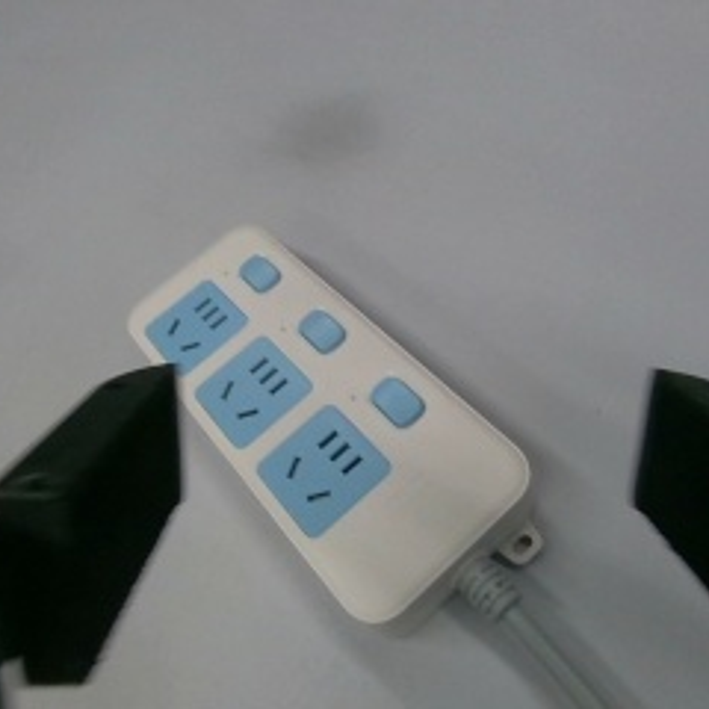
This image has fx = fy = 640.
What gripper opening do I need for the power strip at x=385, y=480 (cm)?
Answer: 6.9 centimeters
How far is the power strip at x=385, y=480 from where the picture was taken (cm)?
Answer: 20.0 centimeters
